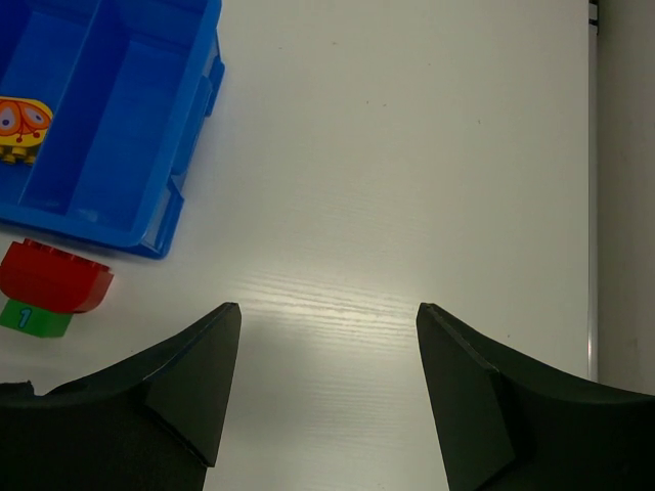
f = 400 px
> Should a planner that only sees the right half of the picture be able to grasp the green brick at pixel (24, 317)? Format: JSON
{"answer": "no"}
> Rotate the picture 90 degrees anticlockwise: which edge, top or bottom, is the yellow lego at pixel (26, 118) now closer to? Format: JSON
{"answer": "bottom"}
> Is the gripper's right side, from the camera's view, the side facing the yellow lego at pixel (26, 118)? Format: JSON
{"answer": "no"}
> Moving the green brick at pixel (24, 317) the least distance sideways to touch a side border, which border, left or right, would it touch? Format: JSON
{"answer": "left"}
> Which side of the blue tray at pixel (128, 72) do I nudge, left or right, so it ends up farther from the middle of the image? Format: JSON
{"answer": "right"}
